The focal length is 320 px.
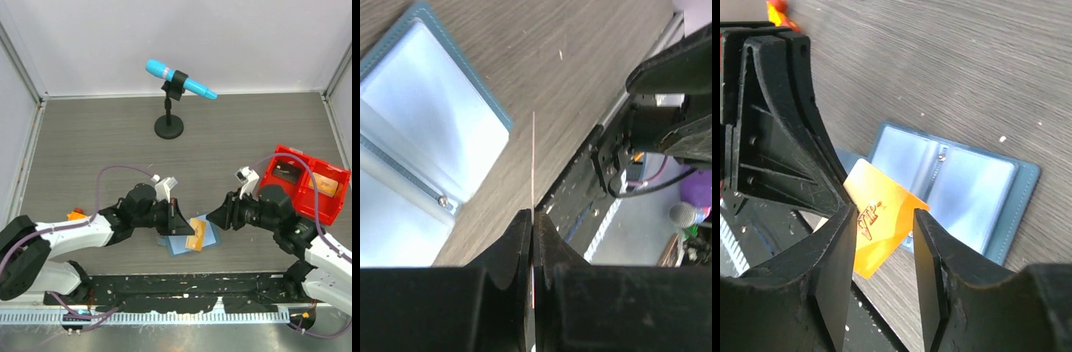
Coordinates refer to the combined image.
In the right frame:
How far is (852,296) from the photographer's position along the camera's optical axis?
31.3 centimetres

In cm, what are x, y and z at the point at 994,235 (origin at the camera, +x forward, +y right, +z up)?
(23.3, 7.2, -4.3)

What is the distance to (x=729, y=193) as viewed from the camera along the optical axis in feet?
1.50

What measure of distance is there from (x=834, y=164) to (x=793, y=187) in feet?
0.10

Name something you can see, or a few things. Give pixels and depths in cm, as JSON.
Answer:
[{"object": "orange credit card", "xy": [880, 216], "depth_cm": 20.2}]

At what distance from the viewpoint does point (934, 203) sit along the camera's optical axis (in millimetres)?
266

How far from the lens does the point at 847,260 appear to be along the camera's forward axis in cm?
12.4

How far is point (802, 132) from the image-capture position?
0.19 meters

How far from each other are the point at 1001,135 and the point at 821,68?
0.25 meters

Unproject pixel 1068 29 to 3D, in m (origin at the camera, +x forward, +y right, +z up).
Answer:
(0.239, 0.129, 0.110)

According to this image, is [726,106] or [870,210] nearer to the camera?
[726,106]

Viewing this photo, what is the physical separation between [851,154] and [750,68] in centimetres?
16.9

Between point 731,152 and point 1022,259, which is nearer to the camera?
point 731,152

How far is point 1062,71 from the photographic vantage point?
0.777 feet

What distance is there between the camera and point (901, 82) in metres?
0.32

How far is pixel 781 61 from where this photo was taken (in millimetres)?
172

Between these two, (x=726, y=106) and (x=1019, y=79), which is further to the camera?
(x=1019, y=79)

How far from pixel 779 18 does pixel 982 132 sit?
33.5 cm
